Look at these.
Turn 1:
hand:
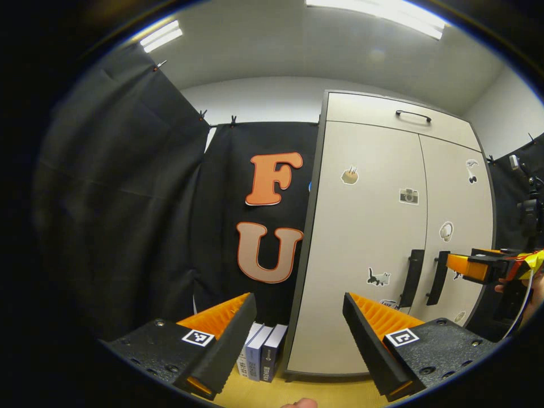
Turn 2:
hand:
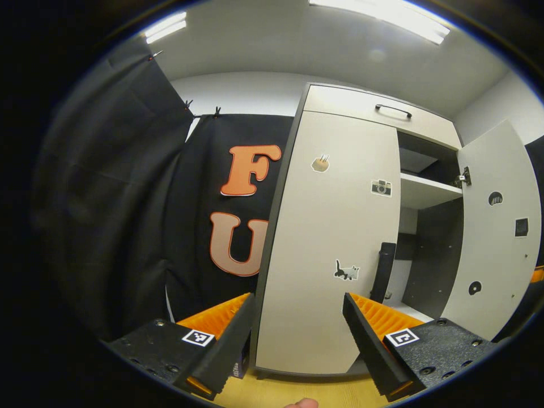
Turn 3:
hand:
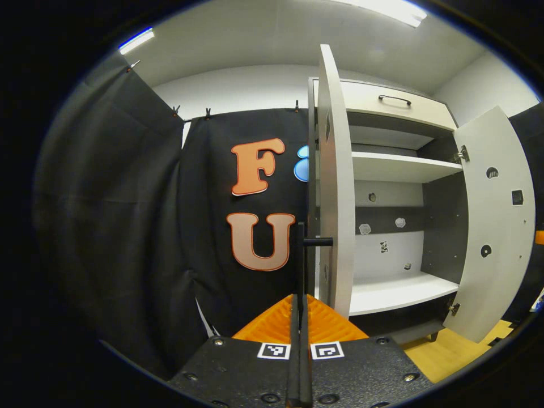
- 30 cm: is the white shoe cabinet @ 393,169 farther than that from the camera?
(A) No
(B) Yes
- B
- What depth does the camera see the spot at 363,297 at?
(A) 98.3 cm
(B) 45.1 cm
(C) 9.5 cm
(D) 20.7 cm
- B
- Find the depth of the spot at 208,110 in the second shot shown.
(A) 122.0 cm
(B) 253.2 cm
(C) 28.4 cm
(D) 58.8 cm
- A
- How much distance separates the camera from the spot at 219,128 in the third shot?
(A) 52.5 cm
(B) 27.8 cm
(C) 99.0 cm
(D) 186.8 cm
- C
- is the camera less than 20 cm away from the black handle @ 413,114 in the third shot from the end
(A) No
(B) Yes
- A
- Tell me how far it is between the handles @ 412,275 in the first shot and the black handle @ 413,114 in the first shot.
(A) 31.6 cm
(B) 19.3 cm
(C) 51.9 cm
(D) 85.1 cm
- C
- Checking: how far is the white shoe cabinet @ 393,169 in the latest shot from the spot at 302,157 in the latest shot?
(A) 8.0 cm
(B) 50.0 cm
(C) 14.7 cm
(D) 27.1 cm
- B
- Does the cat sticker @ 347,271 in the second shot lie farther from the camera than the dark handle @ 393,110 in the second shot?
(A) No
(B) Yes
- A
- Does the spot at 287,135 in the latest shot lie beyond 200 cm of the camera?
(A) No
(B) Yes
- A
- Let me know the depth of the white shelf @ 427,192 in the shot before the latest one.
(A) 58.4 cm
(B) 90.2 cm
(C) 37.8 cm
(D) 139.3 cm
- C
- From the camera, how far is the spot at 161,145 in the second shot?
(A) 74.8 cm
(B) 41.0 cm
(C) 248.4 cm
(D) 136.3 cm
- A
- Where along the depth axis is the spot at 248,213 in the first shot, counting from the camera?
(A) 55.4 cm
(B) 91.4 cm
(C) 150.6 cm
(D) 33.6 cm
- B
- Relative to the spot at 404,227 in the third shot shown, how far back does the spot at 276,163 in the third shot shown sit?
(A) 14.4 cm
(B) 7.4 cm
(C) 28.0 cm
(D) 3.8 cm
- C
